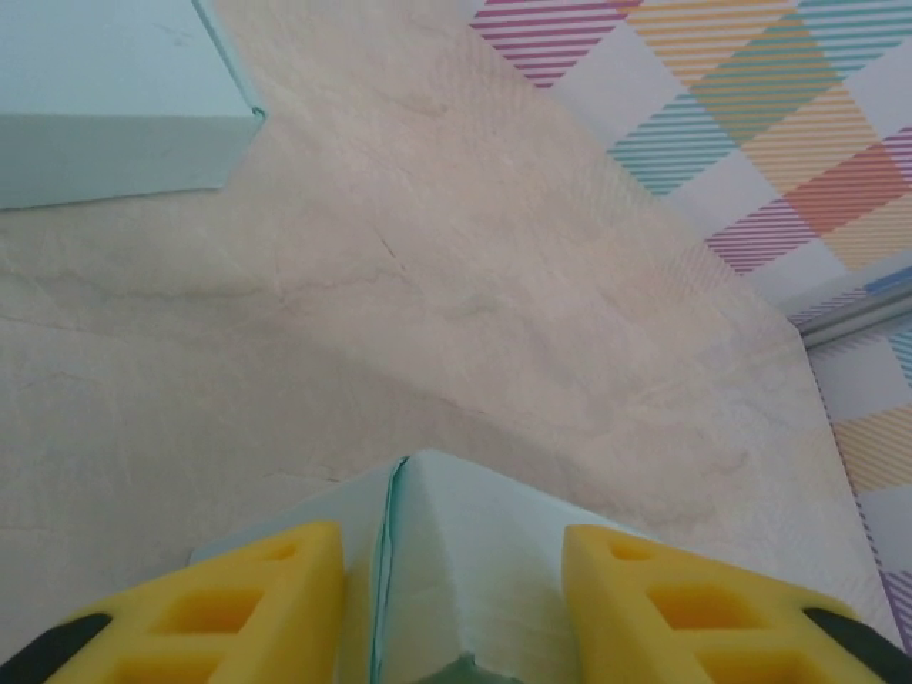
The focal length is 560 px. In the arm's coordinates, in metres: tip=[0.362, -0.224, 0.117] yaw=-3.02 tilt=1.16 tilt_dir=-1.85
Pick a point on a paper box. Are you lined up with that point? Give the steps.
Paper box: at (470, 499)
Spot straight below the gripper: (452, 555)
Gap right in the picture ≈ 0.007 m
Gap up in the picture ≈ 0.011 m
Picture right, in the arm's axes = (cos(yaw), sin(yaw)) = (cos(-3.02), sin(-3.02)) = (-0.993, -0.121)
Picture up, in the arm's axes = (-sin(yaw), cos(yaw)) = (0.121, -0.993)
Move = gap right × picture right + gap up × picture up = 0.007 × (-0.993, -0.121) + 0.011 × (0.121, -0.993) = (-0.006, -0.012) m
New position = tip + move = (0.362, -0.224) + (-0.006, -0.012) = (0.356, -0.236) m
Distance to move = √((-0.006)² + (-0.012)²) = 0.013 m
Lined up (within 0.02 m)? 0.013 < 0.02, so yes
